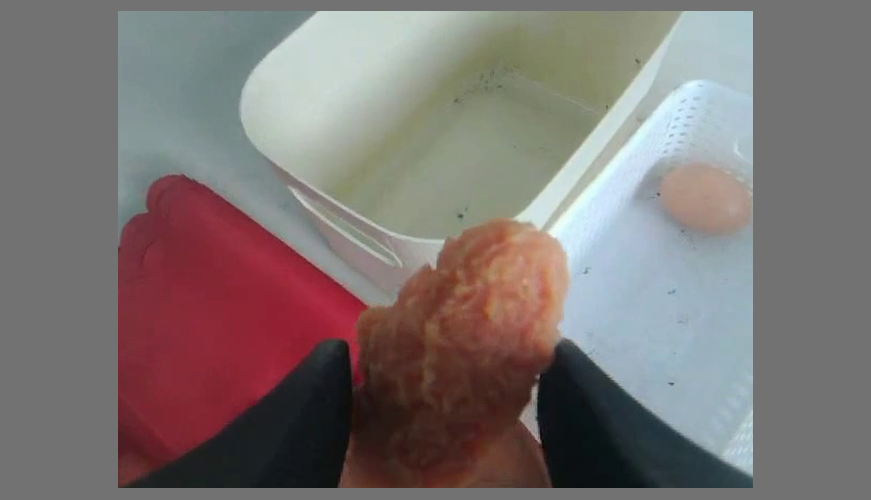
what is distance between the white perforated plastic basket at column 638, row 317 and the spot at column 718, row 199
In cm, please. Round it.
About 9 cm.
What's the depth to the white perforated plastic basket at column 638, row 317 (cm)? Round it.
About 34 cm.
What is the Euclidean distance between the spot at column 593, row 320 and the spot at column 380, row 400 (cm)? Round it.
About 26 cm.
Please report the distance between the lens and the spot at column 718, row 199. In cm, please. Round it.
About 34 cm.
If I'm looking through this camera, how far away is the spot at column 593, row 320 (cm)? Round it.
About 35 cm.
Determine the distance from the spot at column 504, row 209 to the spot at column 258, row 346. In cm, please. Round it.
About 20 cm.
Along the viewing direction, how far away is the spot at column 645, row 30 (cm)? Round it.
About 34 cm.
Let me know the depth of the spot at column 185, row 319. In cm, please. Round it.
About 38 cm.
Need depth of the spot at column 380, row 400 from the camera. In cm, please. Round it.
About 11 cm.
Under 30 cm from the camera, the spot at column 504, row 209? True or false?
False.
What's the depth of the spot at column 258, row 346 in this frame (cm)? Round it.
About 36 cm.
